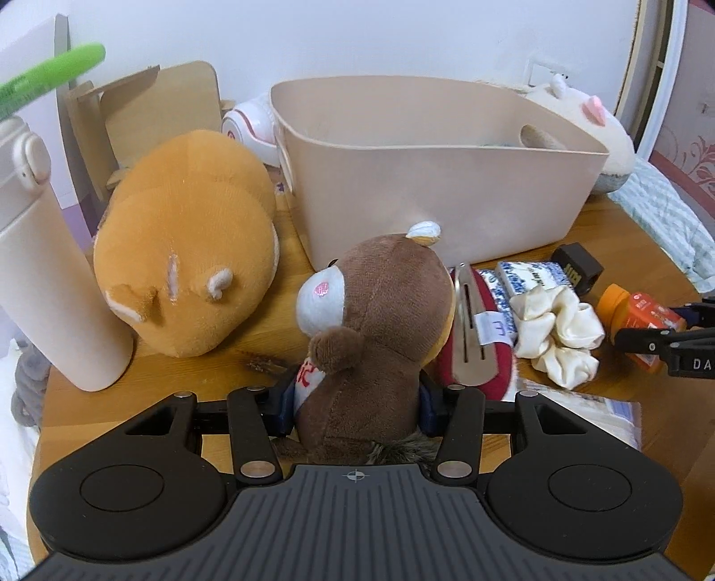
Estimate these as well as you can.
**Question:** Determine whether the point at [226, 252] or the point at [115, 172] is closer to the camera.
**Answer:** The point at [226, 252].

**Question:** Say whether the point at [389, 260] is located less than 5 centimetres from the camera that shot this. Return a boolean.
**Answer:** False

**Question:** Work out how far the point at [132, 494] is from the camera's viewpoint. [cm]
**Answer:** 4.5 centimetres.

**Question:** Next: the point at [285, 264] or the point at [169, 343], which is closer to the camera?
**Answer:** The point at [169, 343].

